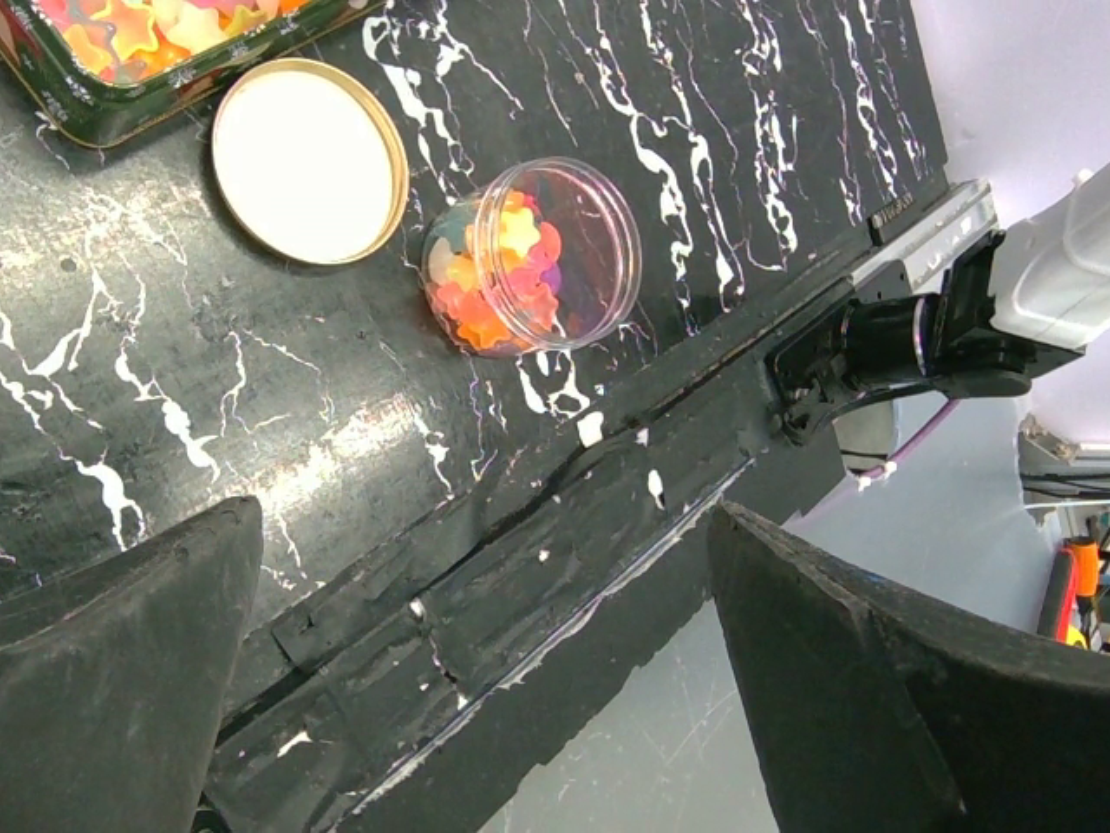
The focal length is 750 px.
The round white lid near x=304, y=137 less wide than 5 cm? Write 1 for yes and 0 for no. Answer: 0
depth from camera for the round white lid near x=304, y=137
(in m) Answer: 0.32 m
